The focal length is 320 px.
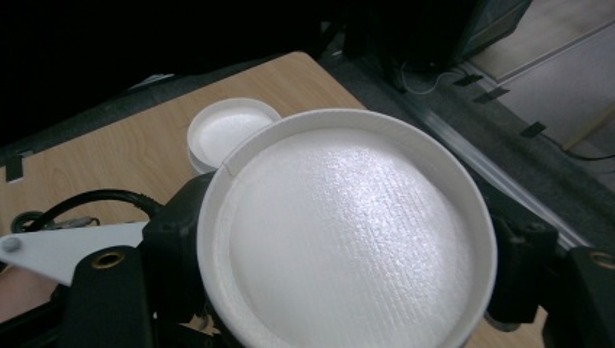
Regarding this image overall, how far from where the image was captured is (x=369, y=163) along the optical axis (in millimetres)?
84

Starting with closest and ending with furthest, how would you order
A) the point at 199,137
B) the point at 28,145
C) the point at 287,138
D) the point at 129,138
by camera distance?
the point at 287,138 < the point at 199,137 < the point at 129,138 < the point at 28,145

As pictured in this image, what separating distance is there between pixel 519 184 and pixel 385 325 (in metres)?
1.391

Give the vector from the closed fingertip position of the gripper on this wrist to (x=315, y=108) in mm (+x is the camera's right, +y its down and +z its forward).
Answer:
(6, -121, 438)

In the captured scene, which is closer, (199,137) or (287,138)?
(287,138)

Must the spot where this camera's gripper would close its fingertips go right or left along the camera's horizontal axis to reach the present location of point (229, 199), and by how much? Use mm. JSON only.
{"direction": "left", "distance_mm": 28}

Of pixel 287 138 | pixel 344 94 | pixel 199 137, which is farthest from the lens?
pixel 344 94

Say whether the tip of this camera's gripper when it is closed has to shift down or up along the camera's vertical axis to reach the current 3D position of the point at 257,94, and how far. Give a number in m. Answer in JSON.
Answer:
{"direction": "up", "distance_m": 0.148}

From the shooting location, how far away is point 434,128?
135.0 centimetres

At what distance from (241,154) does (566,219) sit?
1418mm

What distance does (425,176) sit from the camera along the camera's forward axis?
82mm

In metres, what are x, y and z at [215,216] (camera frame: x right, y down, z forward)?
(-0.021, 0.010, 0.074)

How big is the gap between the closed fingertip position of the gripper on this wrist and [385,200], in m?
0.035

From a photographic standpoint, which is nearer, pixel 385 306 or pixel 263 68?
pixel 385 306

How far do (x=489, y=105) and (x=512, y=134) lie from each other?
179 mm

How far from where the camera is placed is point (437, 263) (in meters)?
0.071

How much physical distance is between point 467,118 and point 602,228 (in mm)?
620

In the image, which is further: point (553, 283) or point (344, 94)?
point (344, 94)

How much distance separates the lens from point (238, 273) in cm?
6.9

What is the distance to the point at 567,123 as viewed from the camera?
1.394 metres

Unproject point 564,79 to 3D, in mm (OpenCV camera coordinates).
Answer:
(1291, -474, 1564)

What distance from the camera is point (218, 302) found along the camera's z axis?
0.208 ft

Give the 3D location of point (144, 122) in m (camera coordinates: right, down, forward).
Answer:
(-0.269, -0.085, 0.519)

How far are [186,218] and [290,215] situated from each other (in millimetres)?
24

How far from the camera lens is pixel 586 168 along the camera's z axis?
1.256 meters

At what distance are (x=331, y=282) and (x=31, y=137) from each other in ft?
5.147

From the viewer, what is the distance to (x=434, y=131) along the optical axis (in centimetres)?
134.0
